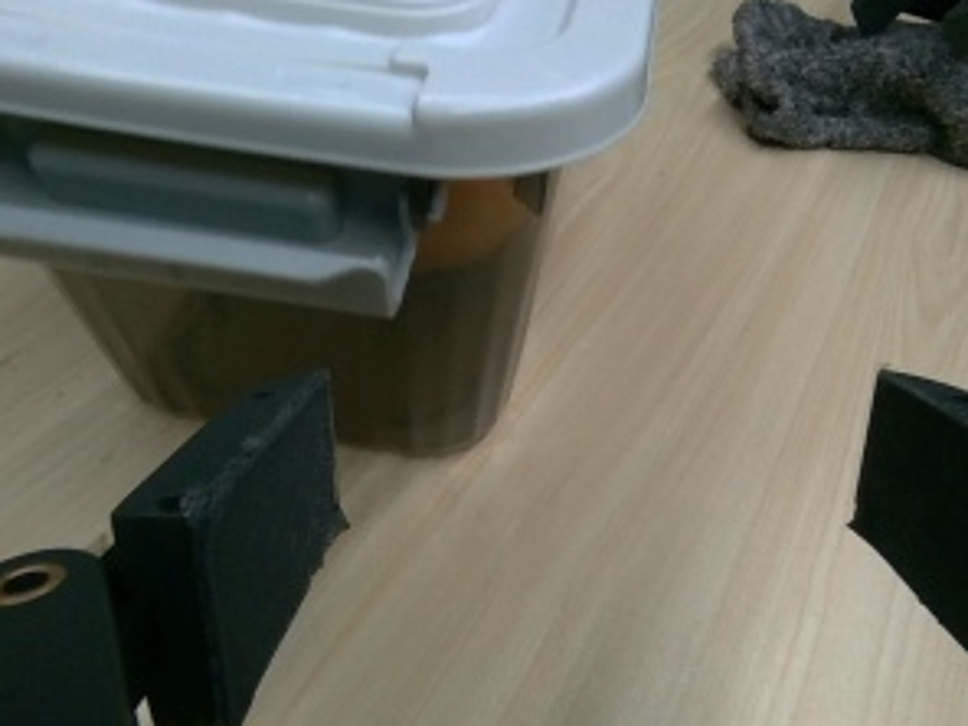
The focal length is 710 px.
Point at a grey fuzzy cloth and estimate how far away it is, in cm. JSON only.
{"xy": [832, 89], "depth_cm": 37.8}
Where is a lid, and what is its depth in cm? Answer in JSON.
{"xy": [436, 73], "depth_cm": 12.0}
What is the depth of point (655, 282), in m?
0.297
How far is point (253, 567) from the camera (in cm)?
7.4
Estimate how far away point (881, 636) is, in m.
0.203
